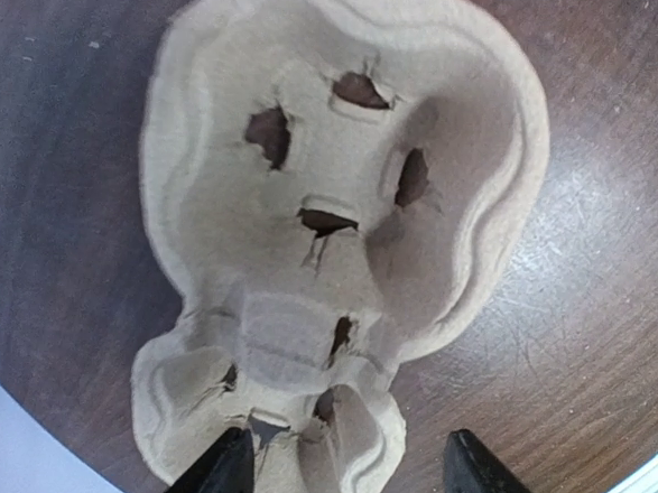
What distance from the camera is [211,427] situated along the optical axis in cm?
16.0

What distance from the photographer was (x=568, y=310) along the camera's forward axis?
143 mm

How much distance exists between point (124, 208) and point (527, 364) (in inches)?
7.72

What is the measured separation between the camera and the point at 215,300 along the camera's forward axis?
0.117 meters

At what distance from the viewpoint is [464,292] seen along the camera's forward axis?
3.93 inches

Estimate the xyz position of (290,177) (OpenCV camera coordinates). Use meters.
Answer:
(-0.014, -0.026, 0.138)

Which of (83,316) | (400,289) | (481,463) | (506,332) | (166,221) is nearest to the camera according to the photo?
(481,463)

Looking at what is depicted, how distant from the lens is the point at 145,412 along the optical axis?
5.09 inches

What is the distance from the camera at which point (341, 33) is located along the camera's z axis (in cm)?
8.4

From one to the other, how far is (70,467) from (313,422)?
25.2cm

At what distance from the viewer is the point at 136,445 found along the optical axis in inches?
8.08

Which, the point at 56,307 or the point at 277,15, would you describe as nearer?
the point at 277,15

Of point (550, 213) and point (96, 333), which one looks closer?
point (550, 213)

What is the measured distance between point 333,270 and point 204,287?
42mm

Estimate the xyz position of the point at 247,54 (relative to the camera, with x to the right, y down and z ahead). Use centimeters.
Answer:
(-2.2, -5.2, 9.2)

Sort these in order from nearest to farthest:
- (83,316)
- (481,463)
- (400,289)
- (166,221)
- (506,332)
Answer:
(481,463)
(166,221)
(400,289)
(506,332)
(83,316)

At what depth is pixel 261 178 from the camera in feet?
0.457

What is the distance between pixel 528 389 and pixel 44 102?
274 mm

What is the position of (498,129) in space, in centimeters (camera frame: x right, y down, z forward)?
(4.3, -3.1, 8.8)

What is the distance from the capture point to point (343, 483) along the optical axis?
134 mm

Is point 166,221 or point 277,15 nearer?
point 277,15

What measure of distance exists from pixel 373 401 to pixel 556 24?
0.154 metres

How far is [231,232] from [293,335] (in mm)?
41
